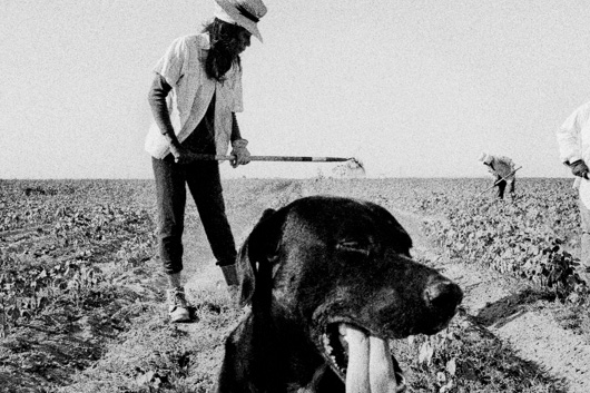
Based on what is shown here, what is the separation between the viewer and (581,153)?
6407 millimetres

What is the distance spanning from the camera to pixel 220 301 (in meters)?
6.37

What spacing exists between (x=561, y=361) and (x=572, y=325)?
0.67 meters

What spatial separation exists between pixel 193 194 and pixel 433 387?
264cm

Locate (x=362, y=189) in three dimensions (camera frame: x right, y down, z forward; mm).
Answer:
(4183, -423, 32693)

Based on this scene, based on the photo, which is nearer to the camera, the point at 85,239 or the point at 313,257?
the point at 313,257

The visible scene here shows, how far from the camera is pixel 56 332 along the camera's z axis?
574 cm

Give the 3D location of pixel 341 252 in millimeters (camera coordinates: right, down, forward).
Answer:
(182, 216, 2078)

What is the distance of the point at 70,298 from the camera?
6.79 m

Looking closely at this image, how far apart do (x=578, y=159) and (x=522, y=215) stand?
28.7ft

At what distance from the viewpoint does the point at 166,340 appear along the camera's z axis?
523 cm

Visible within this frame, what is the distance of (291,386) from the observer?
6.80ft

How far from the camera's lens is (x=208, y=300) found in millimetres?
6418

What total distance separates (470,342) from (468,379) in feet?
2.62

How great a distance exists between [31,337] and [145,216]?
11594mm

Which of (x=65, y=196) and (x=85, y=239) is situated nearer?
(x=85, y=239)

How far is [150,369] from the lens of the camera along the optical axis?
4.42m

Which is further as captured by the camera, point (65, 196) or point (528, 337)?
point (65, 196)

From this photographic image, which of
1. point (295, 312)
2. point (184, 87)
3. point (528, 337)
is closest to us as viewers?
point (295, 312)

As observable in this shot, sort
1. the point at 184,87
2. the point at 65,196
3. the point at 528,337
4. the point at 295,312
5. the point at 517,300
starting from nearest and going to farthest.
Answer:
1. the point at 295,312
2. the point at 184,87
3. the point at 528,337
4. the point at 517,300
5. the point at 65,196

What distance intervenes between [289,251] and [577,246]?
982 cm

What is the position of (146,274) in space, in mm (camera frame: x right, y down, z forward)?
(-2352, 1233, 8587)

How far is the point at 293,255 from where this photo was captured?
216cm
